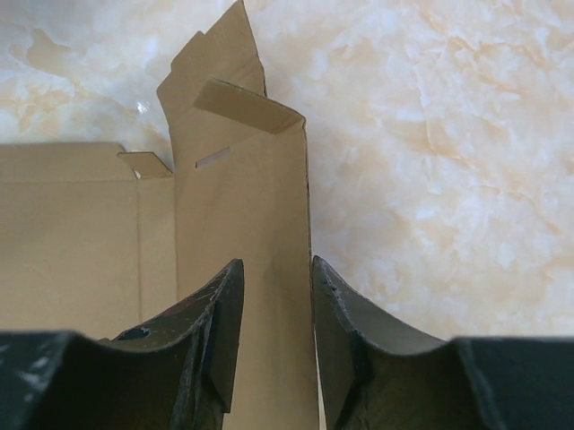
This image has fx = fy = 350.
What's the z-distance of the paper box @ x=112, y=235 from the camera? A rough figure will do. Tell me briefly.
It's roughly 268 mm from the lens.
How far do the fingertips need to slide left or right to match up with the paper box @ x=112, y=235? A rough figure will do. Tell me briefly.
Roughly 130 mm to the left.
